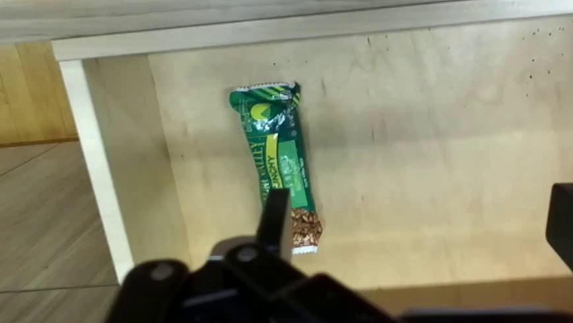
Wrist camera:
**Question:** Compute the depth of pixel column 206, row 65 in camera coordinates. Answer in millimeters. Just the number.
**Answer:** 353

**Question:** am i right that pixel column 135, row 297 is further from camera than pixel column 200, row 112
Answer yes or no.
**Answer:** No.

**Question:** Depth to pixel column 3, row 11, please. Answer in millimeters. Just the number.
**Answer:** 241

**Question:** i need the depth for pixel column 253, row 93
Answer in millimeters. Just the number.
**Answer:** 342

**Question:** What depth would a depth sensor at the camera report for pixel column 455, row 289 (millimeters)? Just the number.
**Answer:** 381

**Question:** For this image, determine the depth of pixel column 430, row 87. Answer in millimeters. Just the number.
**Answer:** 340

